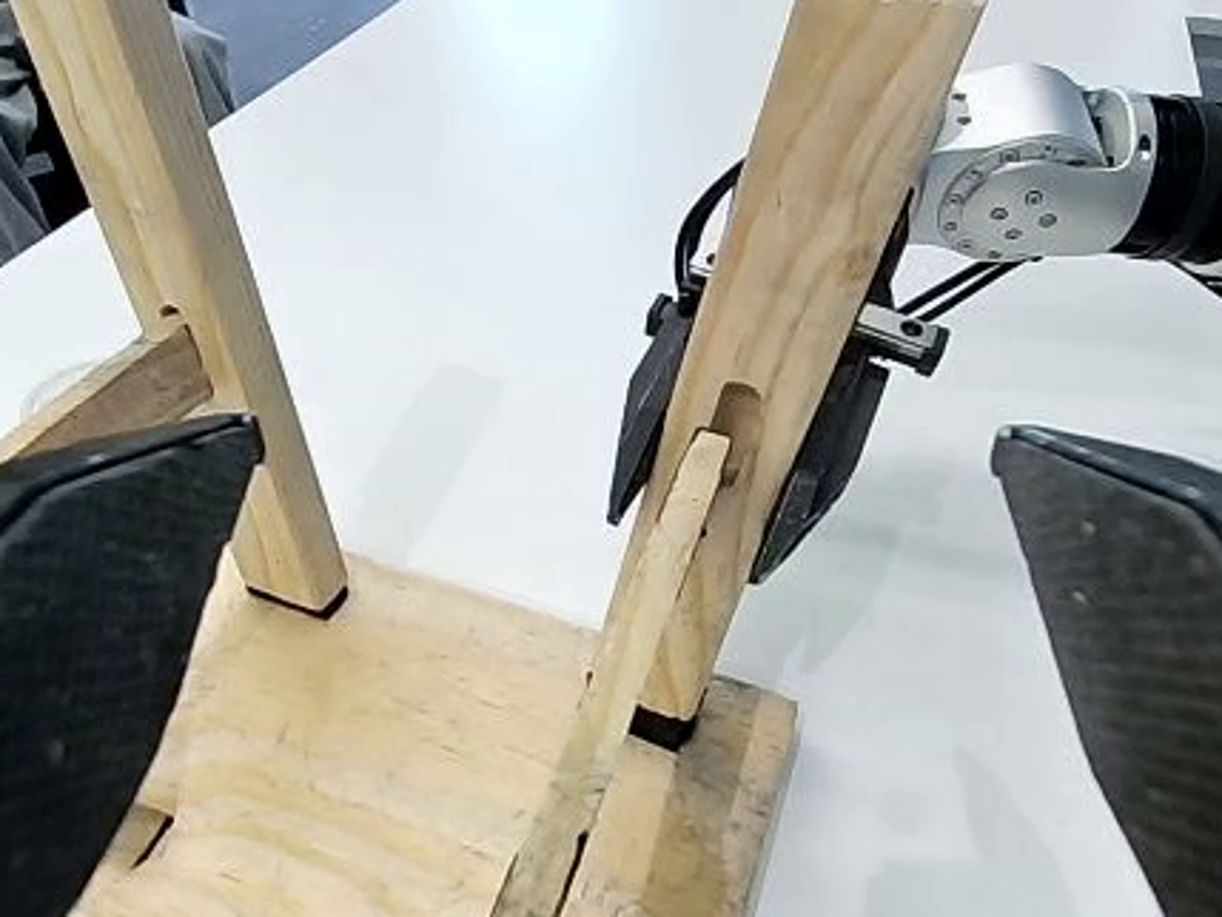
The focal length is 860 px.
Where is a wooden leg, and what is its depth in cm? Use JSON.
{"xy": [86, 1], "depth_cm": 19.0}
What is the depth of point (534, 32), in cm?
74.5
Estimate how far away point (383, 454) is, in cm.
39.7
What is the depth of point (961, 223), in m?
0.294
